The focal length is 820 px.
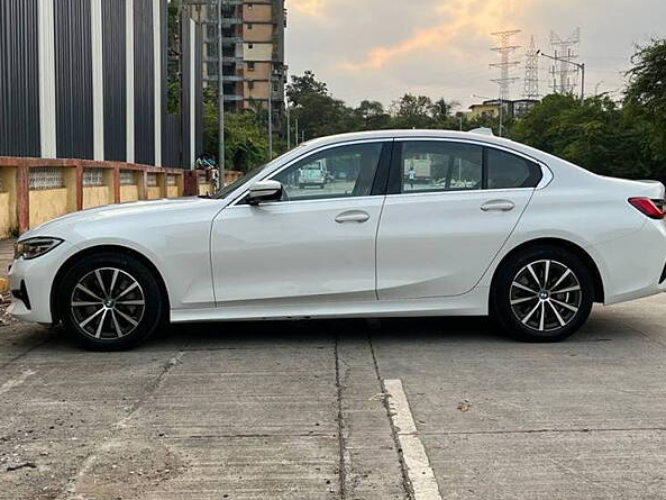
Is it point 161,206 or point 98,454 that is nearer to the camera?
point 98,454

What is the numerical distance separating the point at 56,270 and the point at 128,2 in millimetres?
21607

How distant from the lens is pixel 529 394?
16.9ft

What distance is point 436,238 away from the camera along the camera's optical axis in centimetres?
644

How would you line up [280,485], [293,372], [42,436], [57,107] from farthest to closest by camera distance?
1. [57,107]
2. [293,372]
3. [42,436]
4. [280,485]

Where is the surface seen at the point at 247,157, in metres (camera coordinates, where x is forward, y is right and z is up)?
(62.08, -6.46, 6.97)

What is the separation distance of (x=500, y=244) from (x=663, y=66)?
37297mm

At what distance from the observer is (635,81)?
41.3m

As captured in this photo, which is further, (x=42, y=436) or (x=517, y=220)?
(x=517, y=220)

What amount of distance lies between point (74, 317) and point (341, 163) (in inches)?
94.8

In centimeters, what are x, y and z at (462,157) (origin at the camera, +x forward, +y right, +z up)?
(666, 105, 75)

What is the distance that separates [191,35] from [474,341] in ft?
118

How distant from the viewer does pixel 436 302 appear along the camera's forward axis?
6.52 m

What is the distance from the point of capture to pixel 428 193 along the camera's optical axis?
21.5 ft

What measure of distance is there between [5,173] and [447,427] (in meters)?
12.8

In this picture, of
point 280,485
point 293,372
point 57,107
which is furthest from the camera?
point 57,107

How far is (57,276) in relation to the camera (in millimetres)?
6300

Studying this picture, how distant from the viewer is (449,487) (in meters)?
3.72

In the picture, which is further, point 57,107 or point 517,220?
point 57,107

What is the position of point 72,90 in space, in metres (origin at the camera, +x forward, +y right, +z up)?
(19.52, -6.19, 3.79)

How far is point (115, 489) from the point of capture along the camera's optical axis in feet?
12.2

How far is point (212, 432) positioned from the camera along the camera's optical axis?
4.49 m

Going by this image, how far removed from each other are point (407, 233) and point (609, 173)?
172ft
